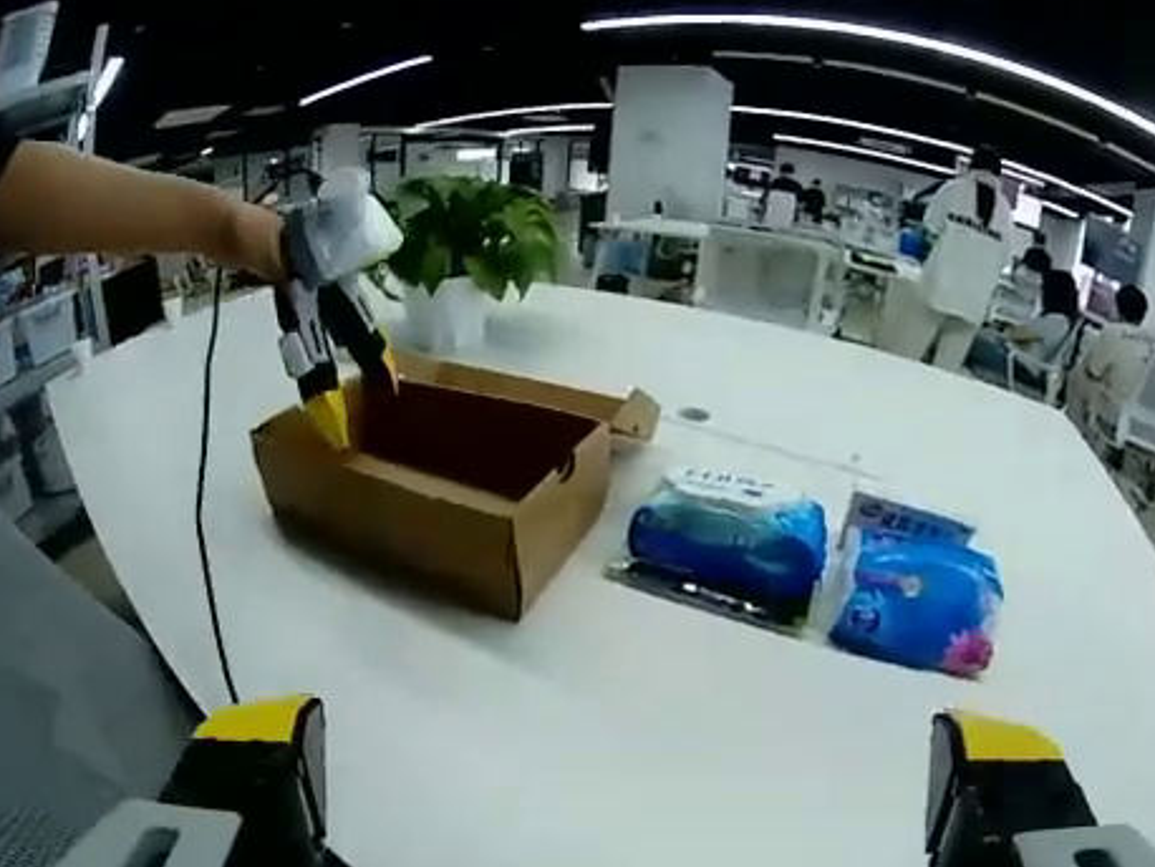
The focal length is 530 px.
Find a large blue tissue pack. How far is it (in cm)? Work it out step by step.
Position in the image: (737, 535)
Endpoints: (641, 504), (822, 560)
Size in the image = sqrt((822 - 641)^2 + (560 - 504)^2) = 189 px
Real size: about 13.7 cm
Distance from the camera = focal length * real size / size in the image = 530 * 13.7 / 189 = 38.4 cm
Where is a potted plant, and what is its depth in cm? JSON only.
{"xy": [480, 235], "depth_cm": 74.4}
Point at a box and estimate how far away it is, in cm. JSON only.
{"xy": [467, 485], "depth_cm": 49.7}
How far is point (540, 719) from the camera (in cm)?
28.7
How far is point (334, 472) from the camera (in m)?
0.358
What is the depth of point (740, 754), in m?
0.272
